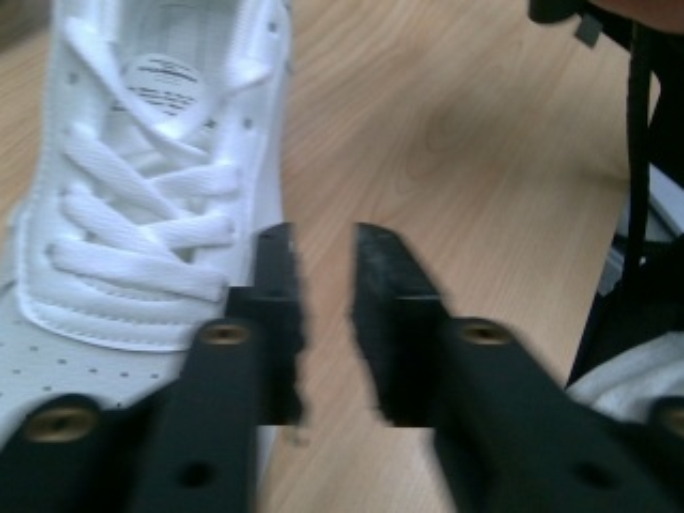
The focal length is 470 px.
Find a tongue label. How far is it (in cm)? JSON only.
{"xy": [165, 82], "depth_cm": 14.0}
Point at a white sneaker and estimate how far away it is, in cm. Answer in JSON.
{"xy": [152, 197], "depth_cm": 12.7}
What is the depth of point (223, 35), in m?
0.140
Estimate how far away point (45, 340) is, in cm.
12.0
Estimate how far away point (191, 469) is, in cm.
5.0
